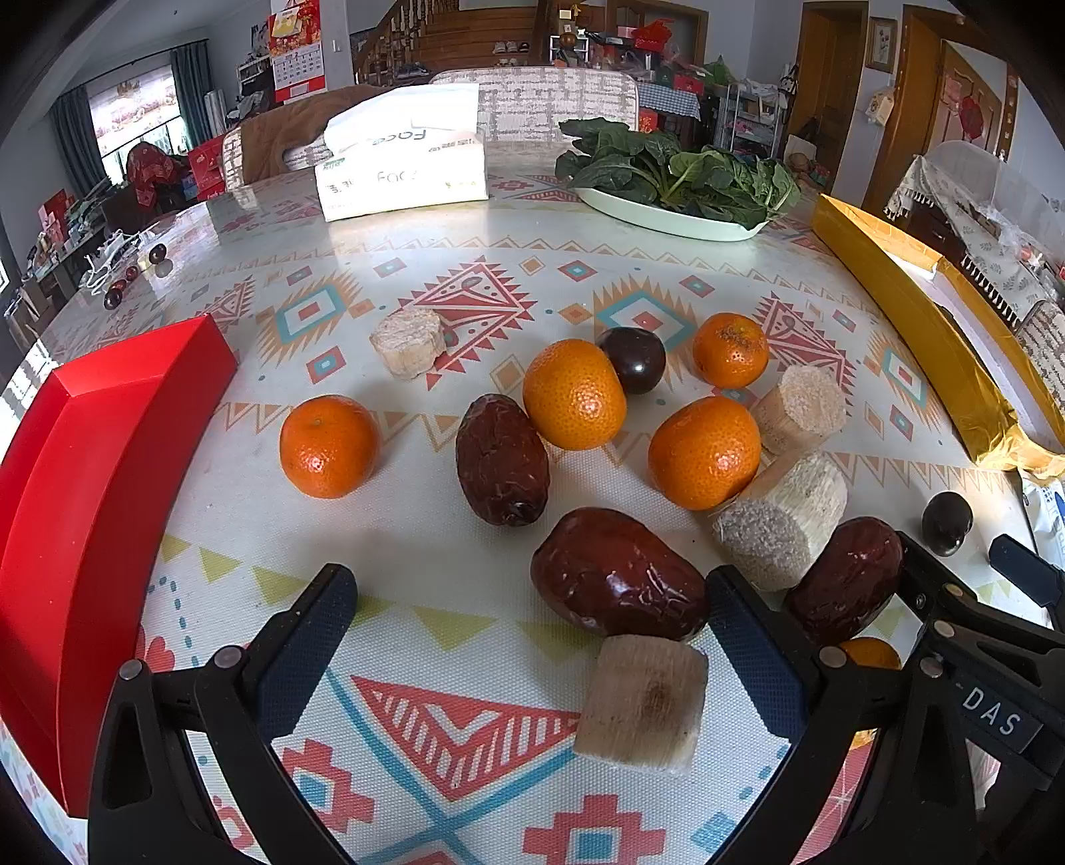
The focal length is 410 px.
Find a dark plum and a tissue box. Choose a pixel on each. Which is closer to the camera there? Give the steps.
Dark plum: pixel (633, 360), depth ≈ 14.1 cm
Tissue box: pixel (400, 177), depth ≈ 25.3 cm
Comparison: 14.1 < 25.3
Closer: dark plum
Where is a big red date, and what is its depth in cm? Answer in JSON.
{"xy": [616, 576], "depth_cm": 8.7}
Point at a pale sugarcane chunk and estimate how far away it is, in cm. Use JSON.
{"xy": [643, 702], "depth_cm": 7.3}
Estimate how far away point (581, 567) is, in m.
0.089
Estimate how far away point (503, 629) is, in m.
0.106
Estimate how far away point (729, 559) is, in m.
0.116
